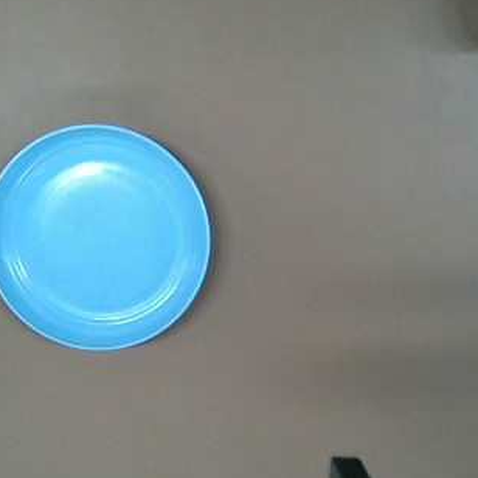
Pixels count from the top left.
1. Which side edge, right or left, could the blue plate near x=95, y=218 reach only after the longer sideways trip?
right
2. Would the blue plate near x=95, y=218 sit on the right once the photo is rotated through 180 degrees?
yes
